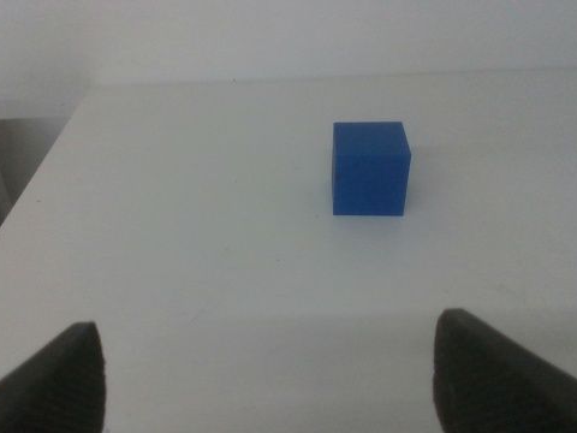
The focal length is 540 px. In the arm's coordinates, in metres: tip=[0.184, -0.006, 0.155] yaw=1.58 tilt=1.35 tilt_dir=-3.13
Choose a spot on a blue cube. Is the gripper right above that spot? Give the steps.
Blue cube: pixel (370, 168)
Going straight down, the gripper lands: below the picture
Gap right in the picture: about 0.071 m
Gap up in the picture: about 0.231 m
Picture right, in the arm's axes = (cos(yaw), sin(yaw)) = (cos(1.58), sin(1.58)) = (-0.009, 1.000)
Picture up, in the arm's axes = (-sin(yaw), cos(yaw)) = (-1.000, -0.009)
Move = gap right * picture right + gap up * picture up = 0.071 * (-0.009, 1.000) + 0.231 * (-1.000, -0.009) = (-0.232, 0.069) m
New position = tip + move = (0.184, -0.006) + (-0.232, 0.069) = (-0.048, 0.063) m
Distance to move = sqrt((-0.232)^2 + 0.069^2) = 0.242 m
Lined up (within 0.02 m)? 0.242 >= 0.02, so no
